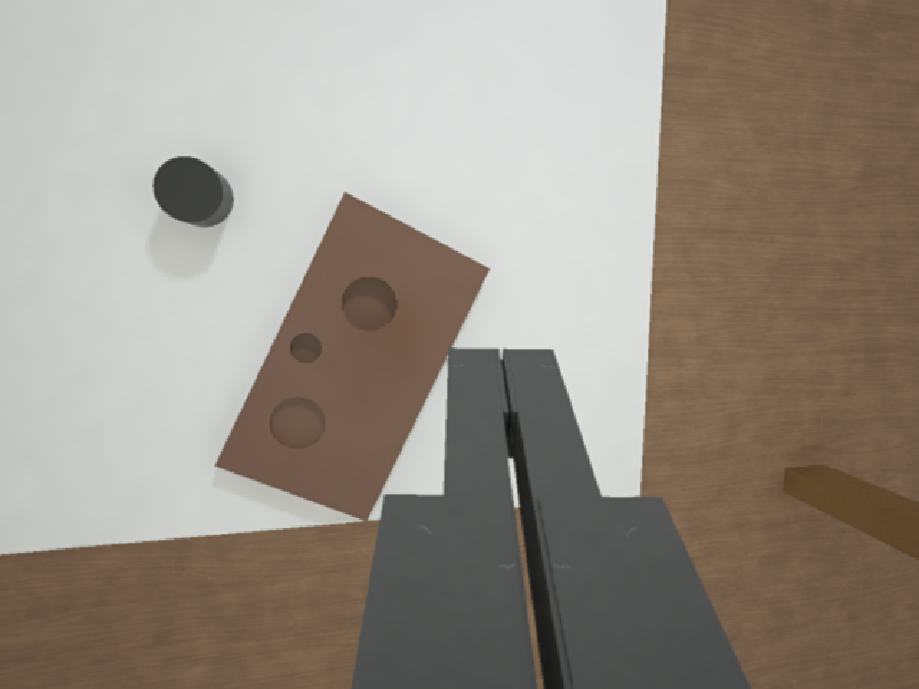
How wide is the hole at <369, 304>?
~1.3 in.

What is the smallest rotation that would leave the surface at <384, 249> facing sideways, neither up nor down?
~90°.

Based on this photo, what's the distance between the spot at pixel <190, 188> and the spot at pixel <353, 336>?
~4.5 in.

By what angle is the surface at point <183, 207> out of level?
~0°.

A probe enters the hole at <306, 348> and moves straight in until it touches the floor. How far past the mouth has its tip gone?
~0.3 in.

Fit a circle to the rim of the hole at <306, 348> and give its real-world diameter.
~0.7 in.

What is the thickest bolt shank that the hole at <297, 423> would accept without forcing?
~1.3 in.

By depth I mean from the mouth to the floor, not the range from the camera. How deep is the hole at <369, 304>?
~0.3 in.

